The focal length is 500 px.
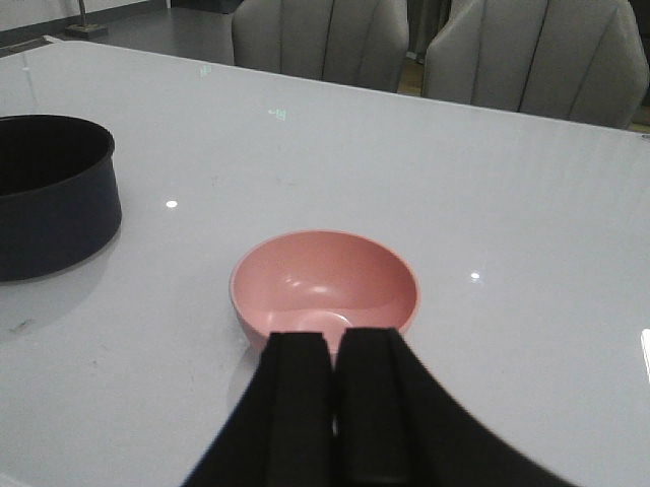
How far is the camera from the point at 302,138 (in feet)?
2.31

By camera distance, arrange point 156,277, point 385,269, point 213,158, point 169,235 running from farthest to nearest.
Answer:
point 213,158
point 169,235
point 156,277
point 385,269

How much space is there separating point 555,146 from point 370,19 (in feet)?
2.36

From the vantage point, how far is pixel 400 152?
2.227ft

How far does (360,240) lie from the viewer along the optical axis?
407mm

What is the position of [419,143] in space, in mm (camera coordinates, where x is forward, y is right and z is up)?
(708, 138, 125)

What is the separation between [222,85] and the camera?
34.37 inches

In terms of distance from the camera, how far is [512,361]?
376 mm

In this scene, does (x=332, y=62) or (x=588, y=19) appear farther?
(x=332, y=62)

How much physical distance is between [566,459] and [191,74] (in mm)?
832

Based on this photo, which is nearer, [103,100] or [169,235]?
[169,235]

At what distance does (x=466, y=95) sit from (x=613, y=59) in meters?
0.31

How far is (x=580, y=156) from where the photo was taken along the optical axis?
0.70 metres

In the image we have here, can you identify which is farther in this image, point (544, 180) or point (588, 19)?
point (588, 19)

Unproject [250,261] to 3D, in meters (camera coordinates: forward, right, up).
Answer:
(0.388, -0.056, -0.023)

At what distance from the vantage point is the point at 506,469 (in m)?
0.07

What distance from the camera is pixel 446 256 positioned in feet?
1.59

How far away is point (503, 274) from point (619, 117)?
0.80m

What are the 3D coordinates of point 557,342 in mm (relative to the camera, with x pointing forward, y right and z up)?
(397, 185, -87)

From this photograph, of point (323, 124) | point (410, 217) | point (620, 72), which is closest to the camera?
point (410, 217)

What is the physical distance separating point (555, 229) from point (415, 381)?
503 mm

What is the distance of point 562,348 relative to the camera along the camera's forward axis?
39.1cm

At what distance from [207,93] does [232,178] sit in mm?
303
